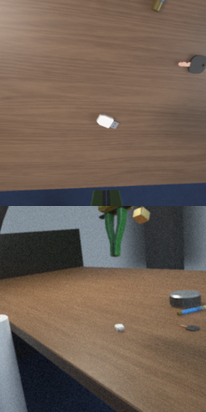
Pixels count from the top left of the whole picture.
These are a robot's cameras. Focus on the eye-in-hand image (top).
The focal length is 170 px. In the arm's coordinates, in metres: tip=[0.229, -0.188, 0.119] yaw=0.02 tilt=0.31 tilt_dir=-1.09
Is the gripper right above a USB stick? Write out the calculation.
USB stick: pixel (107, 121)
Going straight down, the gripper lands at: (88, 102)
Error right in the picture ≈ 0.026 m
Error up in the picture ≈ -0.032 m
Picture right, in the arm's axes = (cos(yaw), sin(yaw)) = (cos(0.02), sin(0.02)) = (1.000, 0.020)
Picture up, in the arm's axes = (-sin(yaw), cos(yaw)) = (-0.020, 1.000)
Move = error right · picture right + error up · picture up = 0.026 · (1.000, 0.020) + (-0.032) · (-0.020, 1.000) = (0.027, -0.031) m
New position = tip + move = (0.229, -0.188) + (0.027, -0.031) = (0.256, -0.219) m
Distance to move = √(0.027² + (-0.031)²) = 0.041 m
Lined up (within 0.02 m)? 0.041 ≥ 0.02, so no
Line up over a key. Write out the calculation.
Key: pixel (195, 64)
Going straight down, the gripper lands at: (88, 102)
Error right in the picture ≈ 0.158 m
Error up in the picture ≈ 0.049 m
Picture right, in the arm's axes = (cos(yaw), sin(yaw)) = (cos(0.02), sin(0.02)) = (1.000, 0.020)
Picture up, in the arm's axes = (-sin(yaw), cos(yaw)) = (-0.020, 1.000)
Move = error right · picture right + error up · picture up = 0.158 · (1.000, 0.020) + 0.049 · (-0.020, 1.000) = (0.157, 0.052) m
New position = tip + move = (0.229, -0.188) + (0.157, 0.052) = (0.386, -0.136) m
Distance to move = √(0.157² + 0.052²) = 0.165 m
Lined up before moving (within 0.02 m)? 0.165 ≥ 0.02, so no
